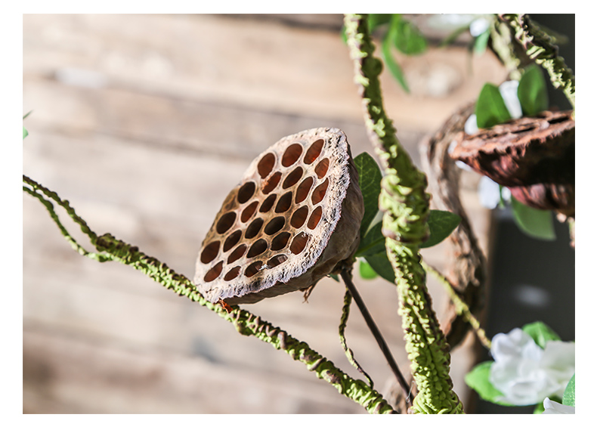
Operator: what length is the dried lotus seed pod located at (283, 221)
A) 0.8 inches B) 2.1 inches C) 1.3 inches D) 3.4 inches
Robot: D
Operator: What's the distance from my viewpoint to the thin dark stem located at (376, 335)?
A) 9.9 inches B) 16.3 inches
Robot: A
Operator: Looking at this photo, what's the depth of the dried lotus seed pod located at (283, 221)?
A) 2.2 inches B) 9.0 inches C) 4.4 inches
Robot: B
